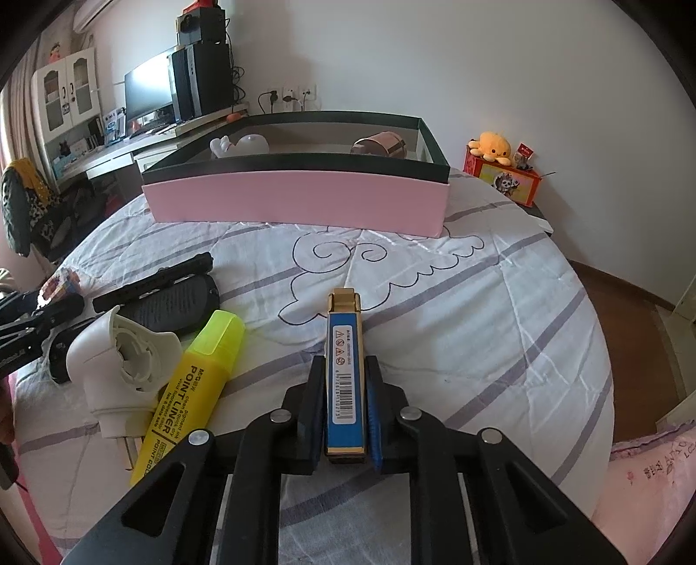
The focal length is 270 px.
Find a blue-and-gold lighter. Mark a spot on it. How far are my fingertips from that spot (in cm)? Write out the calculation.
Where the fingertips would meet: pixel (344, 371), depth ≈ 12.9 cm
Blue-and-gold lighter: pixel (346, 438), depth ≈ 8.1 cm
Forward = object depth - fingertip depth = 8.1 - 12.9 = -4.8 cm
Right of the fingertips ≈ 0.0 cm
Down from the fingertips ≈ 1.0 cm
Straight-line distance = √(forward² + right² + down²) = √((-4.8)² + 0.0² + 1.0²) = 4.9 cm
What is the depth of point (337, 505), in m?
0.078
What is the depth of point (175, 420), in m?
0.089
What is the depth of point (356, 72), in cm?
87.5
